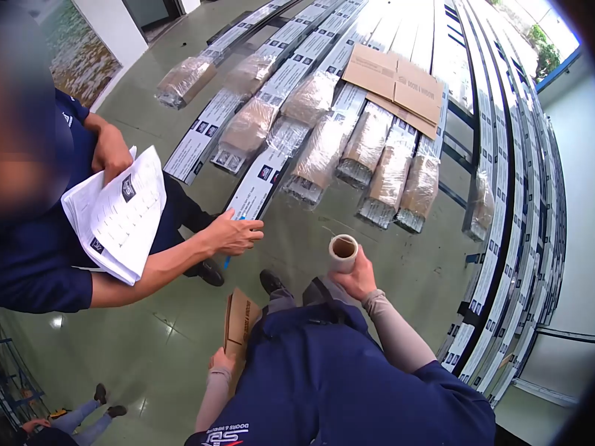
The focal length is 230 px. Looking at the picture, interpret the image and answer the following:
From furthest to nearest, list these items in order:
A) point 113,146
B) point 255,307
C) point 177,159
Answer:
point 255,307 → point 177,159 → point 113,146

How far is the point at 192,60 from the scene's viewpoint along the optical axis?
68.6cm

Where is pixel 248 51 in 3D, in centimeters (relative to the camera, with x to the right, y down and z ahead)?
(-19.7, -75.8, 77.7)

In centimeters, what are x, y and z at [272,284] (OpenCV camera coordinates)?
(-15.5, 40.0, 143.4)

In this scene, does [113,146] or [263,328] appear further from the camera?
[263,328]

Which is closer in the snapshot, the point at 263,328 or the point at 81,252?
the point at 81,252

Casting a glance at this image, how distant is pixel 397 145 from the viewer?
2.246ft

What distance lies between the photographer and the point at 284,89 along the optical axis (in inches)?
27.25

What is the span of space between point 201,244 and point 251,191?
9.29 inches

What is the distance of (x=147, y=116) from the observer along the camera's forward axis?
64.80 inches

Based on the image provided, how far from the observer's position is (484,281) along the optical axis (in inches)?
26.29

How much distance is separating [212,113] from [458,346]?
1245mm

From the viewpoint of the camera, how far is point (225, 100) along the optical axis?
26.57 inches

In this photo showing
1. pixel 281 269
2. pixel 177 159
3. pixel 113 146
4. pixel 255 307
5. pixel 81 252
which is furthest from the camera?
pixel 281 269

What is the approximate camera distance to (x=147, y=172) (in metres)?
0.43

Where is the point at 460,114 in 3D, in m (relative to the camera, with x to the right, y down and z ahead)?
(0.842, -0.544, 0.843)

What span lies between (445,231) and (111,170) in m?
2.03

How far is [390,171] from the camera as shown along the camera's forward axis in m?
0.64

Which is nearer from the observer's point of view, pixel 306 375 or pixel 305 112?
pixel 306 375

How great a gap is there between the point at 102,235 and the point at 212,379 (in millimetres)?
464

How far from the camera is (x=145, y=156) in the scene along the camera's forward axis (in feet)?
1.38

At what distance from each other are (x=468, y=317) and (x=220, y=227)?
0.92 m

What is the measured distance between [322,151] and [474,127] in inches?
35.68
